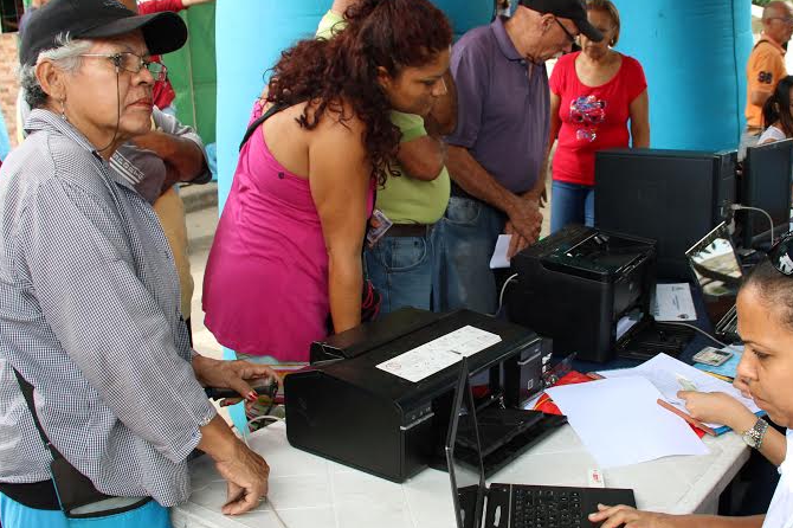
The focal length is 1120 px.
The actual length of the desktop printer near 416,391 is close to 1.4ft.
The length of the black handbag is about 0.8ft.
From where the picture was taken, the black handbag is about 5.4ft away.
